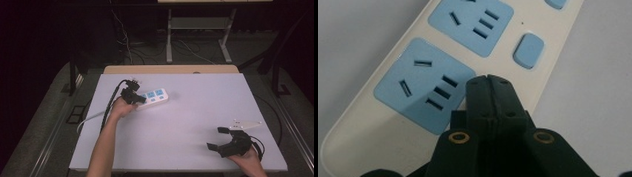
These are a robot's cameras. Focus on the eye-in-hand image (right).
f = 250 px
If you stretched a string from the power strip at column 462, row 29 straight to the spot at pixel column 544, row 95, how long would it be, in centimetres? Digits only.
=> 7
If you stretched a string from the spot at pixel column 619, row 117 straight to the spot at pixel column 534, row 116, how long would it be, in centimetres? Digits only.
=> 6
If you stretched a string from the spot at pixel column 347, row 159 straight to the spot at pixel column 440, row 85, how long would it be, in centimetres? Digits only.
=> 5
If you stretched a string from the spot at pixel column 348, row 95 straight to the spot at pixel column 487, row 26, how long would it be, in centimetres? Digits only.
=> 8
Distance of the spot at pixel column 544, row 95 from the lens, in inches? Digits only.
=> 6
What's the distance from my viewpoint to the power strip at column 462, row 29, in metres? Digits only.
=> 0.12
